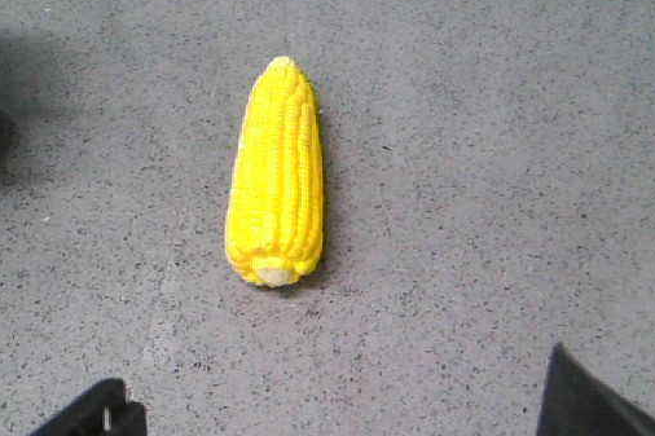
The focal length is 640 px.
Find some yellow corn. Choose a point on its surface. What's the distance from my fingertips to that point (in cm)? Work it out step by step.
Where the fingertips would meet: pixel (342, 419), depth ≈ 11.7 cm
Yellow corn: pixel (276, 198), depth ≈ 32.8 cm
Forward = object depth - fingertip depth = 32.8 - 11.7 = 21.1 cm
Right of the fingertips ≈ -2.9 cm
Down from the fingertips ≈ -5.6 cm
Distance = sqrt(forward^2 + right^2 + down^2) = sqrt(21.1^2 + (-2.9)^2 + (-5.6)^2) = 22.0 cm
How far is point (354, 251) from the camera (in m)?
0.362
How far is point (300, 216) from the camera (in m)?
0.326
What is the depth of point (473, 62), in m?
0.472
